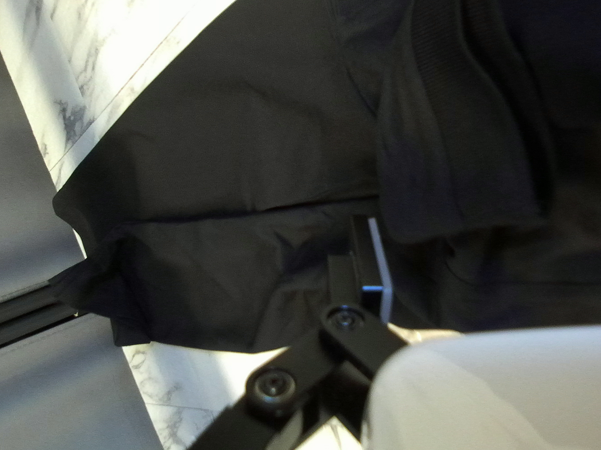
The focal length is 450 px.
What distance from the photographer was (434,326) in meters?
0.231

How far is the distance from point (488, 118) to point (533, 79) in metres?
0.022

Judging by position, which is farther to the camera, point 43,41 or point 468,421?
point 43,41

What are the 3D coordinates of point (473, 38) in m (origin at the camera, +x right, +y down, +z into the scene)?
(0.060, -0.065, 0.158)

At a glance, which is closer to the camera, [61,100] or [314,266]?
[314,266]

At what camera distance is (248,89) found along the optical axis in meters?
0.278

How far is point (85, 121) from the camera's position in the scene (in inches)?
17.88

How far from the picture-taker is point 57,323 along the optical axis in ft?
1.797

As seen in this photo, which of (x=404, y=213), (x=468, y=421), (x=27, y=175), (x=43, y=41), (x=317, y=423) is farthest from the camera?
(x=27, y=175)

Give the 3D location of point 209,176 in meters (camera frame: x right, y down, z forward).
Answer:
(-0.066, -0.035, 0.331)

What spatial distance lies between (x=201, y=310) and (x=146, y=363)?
0.180 m

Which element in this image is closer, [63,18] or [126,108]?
[126,108]

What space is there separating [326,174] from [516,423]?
0.203 m

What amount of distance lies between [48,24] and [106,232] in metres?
0.209

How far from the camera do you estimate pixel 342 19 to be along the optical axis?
0.210 metres

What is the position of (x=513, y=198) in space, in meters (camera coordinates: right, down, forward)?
(0.076, -0.010, 0.158)

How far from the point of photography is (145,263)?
41.9 centimetres

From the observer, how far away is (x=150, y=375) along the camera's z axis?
1.732ft

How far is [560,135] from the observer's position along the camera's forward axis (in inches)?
6.55

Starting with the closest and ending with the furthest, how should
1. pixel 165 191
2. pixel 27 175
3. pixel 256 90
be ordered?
pixel 256 90, pixel 165 191, pixel 27 175

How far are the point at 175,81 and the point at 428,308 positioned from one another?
0.770 ft

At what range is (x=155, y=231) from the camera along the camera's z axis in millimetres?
385
